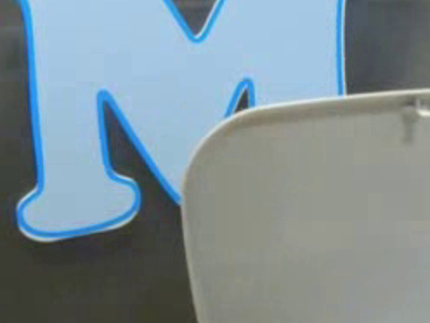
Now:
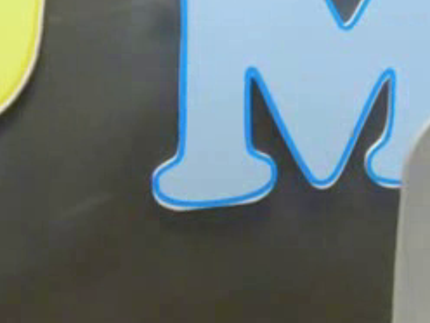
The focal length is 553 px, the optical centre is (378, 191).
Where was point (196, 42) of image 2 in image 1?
[45, 69]
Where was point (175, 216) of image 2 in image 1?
[46, 247]
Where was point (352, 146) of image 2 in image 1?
hidden
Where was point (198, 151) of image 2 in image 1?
[58, 180]
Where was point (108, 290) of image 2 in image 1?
out of view
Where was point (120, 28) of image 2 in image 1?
out of view
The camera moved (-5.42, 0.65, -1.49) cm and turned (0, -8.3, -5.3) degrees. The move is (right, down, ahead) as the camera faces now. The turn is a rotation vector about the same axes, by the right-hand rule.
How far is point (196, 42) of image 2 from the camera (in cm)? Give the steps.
Match in image 1: (45, 69)
Lens distortion: too large to triangulate
Depth ~ 51.6 cm
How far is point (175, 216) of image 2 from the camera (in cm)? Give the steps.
Match in image 1: (46, 247)
Lens distortion: too large to triangulate
Depth ~ 53.8 cm
